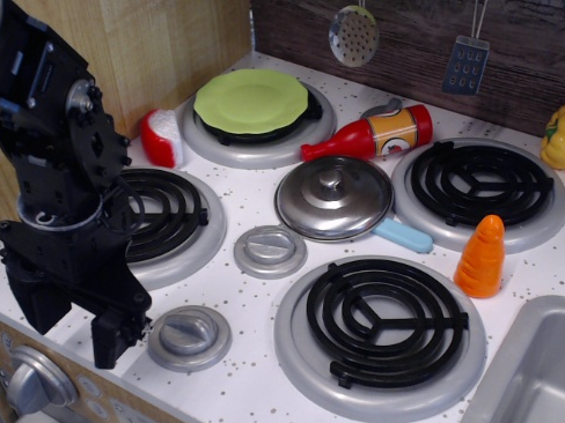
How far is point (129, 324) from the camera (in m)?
0.376
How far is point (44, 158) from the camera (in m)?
0.311
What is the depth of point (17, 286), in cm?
39.3
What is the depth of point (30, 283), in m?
0.391
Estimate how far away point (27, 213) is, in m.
0.335
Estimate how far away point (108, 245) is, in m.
0.375
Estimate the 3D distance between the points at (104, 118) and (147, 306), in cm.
9.9
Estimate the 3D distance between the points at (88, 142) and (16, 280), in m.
0.120
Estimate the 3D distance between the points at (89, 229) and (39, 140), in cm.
5.2
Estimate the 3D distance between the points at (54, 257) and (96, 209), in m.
0.038
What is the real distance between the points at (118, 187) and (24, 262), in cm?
7.8
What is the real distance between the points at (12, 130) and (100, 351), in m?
0.131
